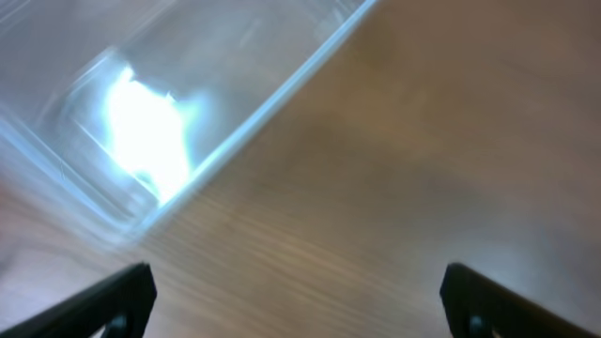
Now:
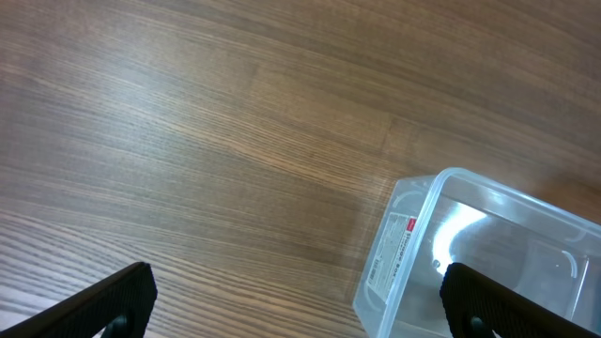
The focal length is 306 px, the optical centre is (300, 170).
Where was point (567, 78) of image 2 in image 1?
[573, 65]
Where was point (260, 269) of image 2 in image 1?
[271, 219]
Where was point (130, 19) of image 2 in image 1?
out of view
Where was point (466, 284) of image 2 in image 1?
on the gripper
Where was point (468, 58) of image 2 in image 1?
[477, 39]
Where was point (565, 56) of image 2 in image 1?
[569, 46]
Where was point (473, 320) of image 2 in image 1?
on the gripper
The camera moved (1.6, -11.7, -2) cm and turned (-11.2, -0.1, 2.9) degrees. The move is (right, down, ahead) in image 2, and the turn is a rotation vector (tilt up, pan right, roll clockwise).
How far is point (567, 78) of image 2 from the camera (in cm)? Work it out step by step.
In image 1: (573, 65)
Lens distortion: small
Corrected for the turn = (573, 65) rotated by (11.2, 0.1, -2.9) degrees = (593, -24)
Disparity in y = -24 - 78 = -102 px
Pixels from centre = -24 - 170 = -194 px
Depth = (focal length × move down - pixels from centre × move ahead) / disparity = (306 × (-11.7) - (-194) × (-2)) / (-102) = (-3580.2 - 388) / (-102) = -3968.2 / (-102) = 38.9 cm
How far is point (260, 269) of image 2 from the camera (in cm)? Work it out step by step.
In image 1: (271, 219)
Lens distortion: small
Corrected for the turn = (271, 219) rotated by (11.2, 0.1, -2.9) degrees = (273, 160)
Disparity in y = 160 - 269 = -109 px
Pixels from centre = 160 - 170 = -10 px
Depth = (focal length × move down - pixels from centre × move ahead) / disparity = (306 × (-11.7) - (-10) × (-2)) / (-109) = (-3580.2 - 20) / (-109) = -3600.2 / (-109) = 33.0 cm
